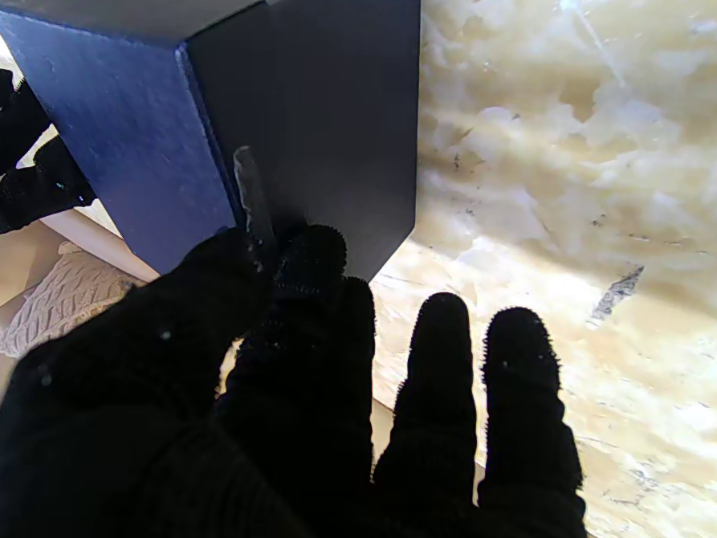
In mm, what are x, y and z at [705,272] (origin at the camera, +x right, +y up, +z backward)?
(116, -1, -164)

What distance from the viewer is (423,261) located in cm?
24.4

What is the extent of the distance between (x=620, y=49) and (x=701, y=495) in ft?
0.734

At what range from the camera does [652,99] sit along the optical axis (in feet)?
0.457

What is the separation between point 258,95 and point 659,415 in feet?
0.734

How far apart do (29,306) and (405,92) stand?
1.814 ft

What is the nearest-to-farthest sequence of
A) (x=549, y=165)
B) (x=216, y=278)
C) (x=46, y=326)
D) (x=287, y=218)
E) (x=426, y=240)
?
(x=216, y=278) → (x=287, y=218) → (x=549, y=165) → (x=426, y=240) → (x=46, y=326)

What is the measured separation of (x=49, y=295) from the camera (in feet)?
1.685

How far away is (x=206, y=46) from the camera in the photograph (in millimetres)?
97

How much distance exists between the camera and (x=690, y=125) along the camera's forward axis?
0.453 ft

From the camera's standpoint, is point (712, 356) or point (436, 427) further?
point (712, 356)

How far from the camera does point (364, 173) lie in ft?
0.541

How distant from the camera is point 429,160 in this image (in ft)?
0.650

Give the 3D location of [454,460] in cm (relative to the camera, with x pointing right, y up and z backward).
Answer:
(2.3, -4.8, -11.4)

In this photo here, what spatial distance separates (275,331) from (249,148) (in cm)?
5.0

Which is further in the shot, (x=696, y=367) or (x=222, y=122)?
(x=696, y=367)

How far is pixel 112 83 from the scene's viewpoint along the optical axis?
120 mm

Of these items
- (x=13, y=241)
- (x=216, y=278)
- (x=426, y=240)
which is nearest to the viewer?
(x=216, y=278)

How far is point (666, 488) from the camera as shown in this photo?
0.248m

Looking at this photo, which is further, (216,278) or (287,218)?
(287,218)

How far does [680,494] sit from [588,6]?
0.241 m

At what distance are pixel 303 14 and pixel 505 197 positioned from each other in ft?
0.363

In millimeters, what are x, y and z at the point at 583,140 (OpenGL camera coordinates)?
(74, 43, -157)
